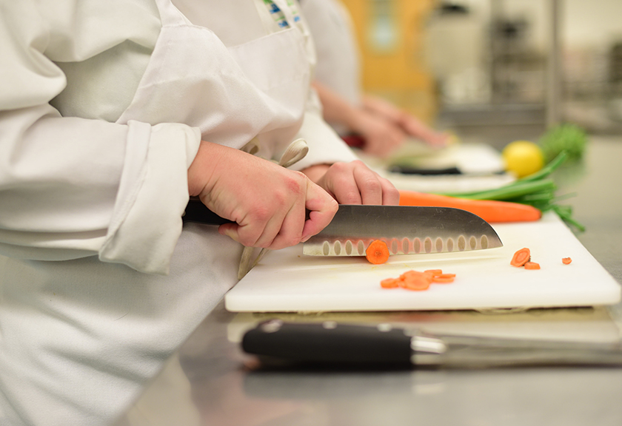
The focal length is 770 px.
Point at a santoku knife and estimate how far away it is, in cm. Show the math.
Location: (387, 229)
Edges: (183, 218), (496, 234)
Span in the image = √((496 - 183)² + (234 - 218)²) = 313 px
Actual span ≈ 27.5 cm
Distance = focal length · actual span / span in the image = 770 · 27.5 / 313 = 67.7 cm
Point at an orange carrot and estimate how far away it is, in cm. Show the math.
Location: (474, 205)
Edges: (400, 195), (540, 216)
Span in the image = √((540 - 400)² + (216 - 195)²) = 142 px
Actual span ≈ 14.7 cm
Distance = focal length · actual span / span in the image = 770 · 14.7 / 142 = 79.7 cm
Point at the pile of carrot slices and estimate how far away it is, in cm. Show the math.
Location: (417, 279)
Edges: (380, 284), (455, 275)
Span in the image = √((455 - 380)² + (284 - 275)²) = 76 px
Actual span ≈ 6.0 cm
Distance = focal length · actual span / span in the image = 770 · 6.0 / 76 = 60.8 cm
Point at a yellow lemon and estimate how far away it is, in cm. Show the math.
Location: (523, 157)
Edges: (501, 154), (543, 161)
Span in the image = √((543 - 501)² + (161 - 154)²) = 43 px
Actual span ≈ 6.5 cm
Distance = focal length · actual span / span in the image = 770 · 6.5 / 43 = 116.4 cm
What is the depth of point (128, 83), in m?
0.644
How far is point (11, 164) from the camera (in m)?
0.572
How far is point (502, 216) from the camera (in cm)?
79.9
